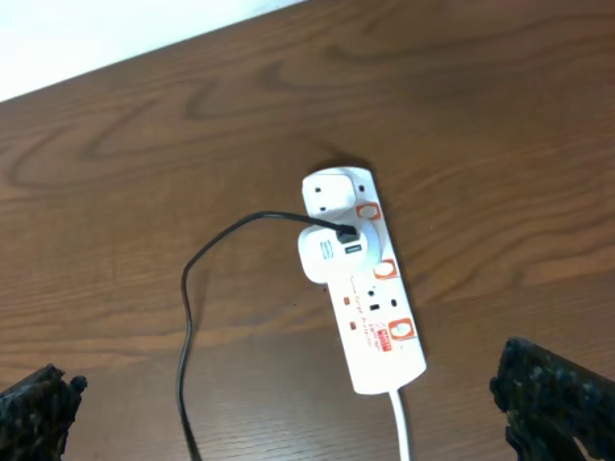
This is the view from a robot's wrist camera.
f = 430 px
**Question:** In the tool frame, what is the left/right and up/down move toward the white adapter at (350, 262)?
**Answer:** 70 millimetres right, 100 millimetres down

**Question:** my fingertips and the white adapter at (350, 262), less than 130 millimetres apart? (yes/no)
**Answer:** no

